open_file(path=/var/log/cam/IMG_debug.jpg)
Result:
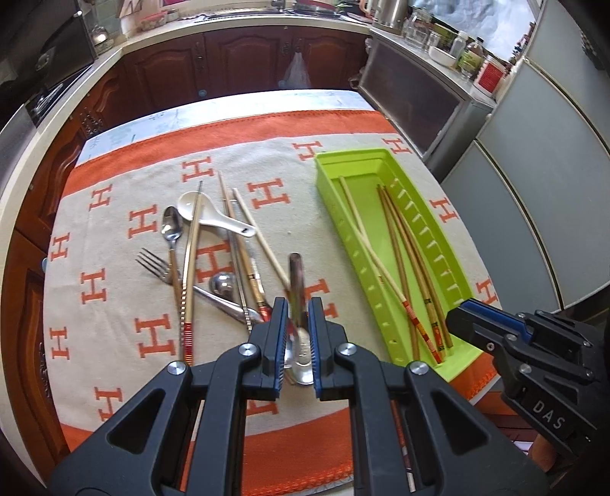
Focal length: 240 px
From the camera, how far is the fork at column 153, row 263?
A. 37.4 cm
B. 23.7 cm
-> B.
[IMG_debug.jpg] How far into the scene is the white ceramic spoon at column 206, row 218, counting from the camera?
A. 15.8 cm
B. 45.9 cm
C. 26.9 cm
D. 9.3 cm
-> C.
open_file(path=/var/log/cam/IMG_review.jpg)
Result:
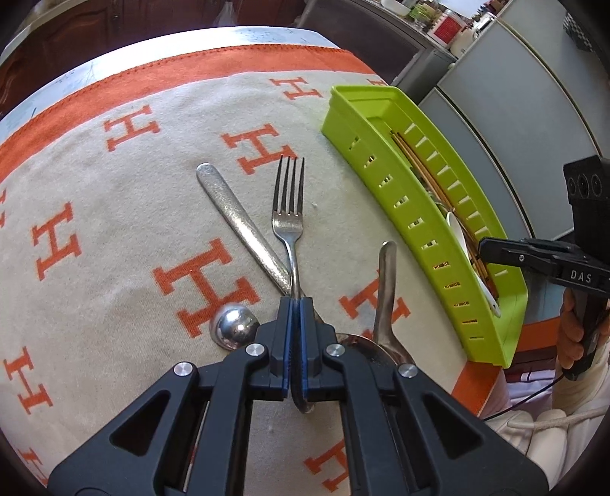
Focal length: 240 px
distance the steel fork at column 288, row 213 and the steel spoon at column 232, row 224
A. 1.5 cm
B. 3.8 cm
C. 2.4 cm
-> B.
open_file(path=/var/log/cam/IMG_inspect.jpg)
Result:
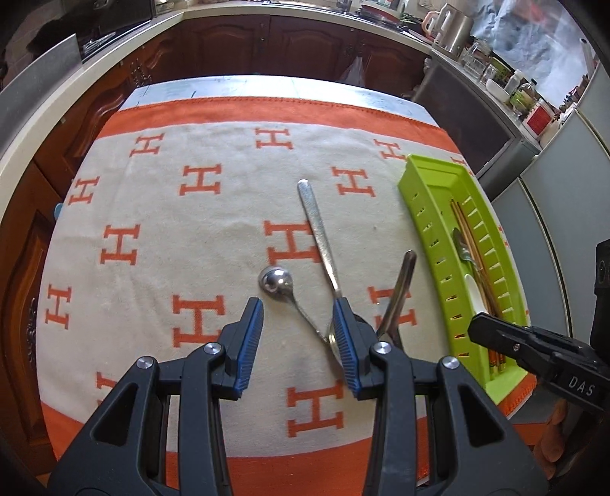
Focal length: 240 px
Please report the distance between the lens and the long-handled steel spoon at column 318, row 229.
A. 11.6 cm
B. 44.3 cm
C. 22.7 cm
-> C.
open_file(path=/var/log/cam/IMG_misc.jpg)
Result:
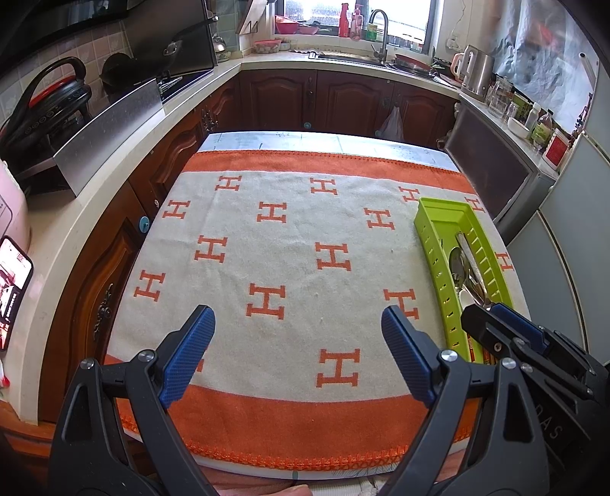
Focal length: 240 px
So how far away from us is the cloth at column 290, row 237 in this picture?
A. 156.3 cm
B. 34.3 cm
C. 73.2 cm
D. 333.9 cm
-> B.
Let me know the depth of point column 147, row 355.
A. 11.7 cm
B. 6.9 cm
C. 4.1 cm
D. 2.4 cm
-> B.
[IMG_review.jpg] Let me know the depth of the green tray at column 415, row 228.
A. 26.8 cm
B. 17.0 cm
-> B.
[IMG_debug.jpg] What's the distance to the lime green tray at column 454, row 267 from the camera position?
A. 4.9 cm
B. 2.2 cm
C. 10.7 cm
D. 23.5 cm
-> D.
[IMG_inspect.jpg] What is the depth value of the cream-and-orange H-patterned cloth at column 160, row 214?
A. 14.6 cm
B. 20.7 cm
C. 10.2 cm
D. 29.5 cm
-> B.
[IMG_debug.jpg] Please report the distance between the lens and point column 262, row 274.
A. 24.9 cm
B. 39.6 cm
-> A.
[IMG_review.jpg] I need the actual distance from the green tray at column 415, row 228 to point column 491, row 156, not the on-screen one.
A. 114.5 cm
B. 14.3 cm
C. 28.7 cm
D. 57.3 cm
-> D.
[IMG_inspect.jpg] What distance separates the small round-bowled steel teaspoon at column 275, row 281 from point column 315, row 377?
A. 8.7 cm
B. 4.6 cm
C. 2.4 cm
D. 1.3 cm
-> A.
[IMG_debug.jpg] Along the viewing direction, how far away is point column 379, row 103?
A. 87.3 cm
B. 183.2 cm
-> A.
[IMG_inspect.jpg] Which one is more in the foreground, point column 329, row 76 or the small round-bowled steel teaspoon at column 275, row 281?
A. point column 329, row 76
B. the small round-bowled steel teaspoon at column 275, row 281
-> B.
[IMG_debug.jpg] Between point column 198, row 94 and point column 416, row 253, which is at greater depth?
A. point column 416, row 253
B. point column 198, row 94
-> B.
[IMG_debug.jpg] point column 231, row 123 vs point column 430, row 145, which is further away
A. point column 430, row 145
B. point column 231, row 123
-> A.
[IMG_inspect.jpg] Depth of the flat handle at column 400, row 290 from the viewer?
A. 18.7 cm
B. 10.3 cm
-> A.
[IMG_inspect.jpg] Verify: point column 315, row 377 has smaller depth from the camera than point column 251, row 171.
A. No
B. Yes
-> B.
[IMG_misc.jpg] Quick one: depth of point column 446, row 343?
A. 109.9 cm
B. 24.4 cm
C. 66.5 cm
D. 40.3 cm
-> B.
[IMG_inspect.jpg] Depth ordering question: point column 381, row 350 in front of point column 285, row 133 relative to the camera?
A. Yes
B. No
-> A.
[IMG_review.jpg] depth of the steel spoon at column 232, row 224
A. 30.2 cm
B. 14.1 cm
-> B.
